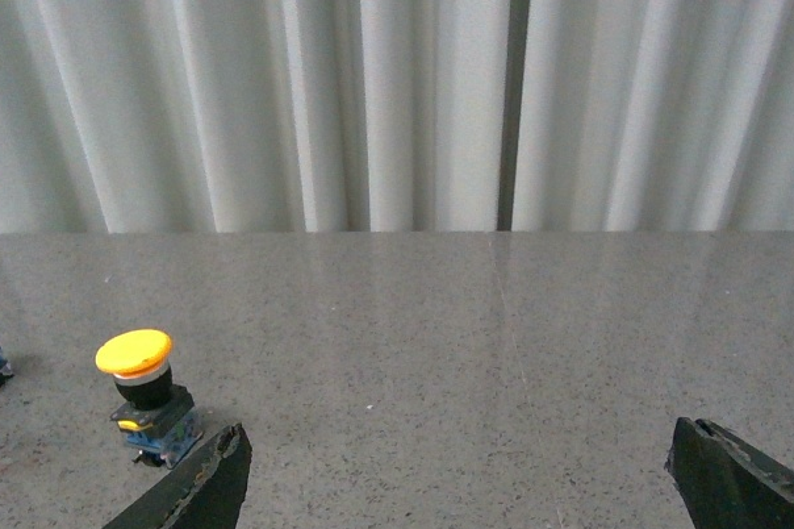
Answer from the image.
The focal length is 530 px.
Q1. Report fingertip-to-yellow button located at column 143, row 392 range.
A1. 24.3 centimeters

